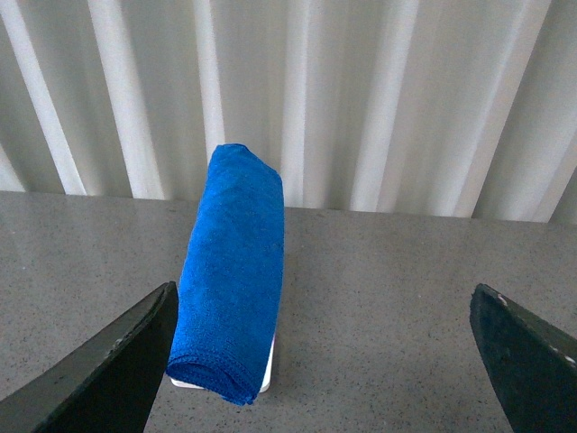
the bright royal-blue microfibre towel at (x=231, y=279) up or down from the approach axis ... down
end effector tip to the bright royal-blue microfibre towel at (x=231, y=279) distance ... 21.2 centimeters
